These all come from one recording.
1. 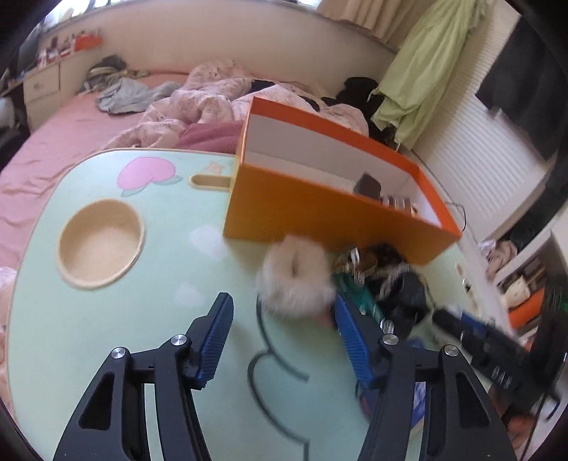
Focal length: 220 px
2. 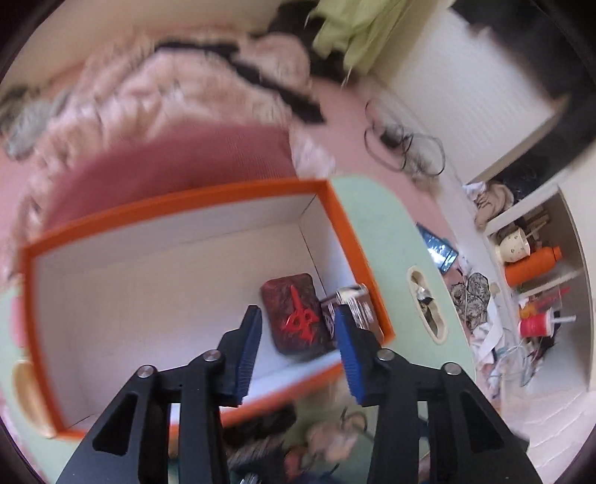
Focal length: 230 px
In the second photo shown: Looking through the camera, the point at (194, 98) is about thirty-two centimetres away.
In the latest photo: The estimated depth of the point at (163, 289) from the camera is sixteen centimetres.
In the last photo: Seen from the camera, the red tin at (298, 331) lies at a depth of fifteen centimetres.
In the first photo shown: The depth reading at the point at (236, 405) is nine centimetres.
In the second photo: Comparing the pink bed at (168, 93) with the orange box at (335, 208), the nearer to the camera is the orange box.
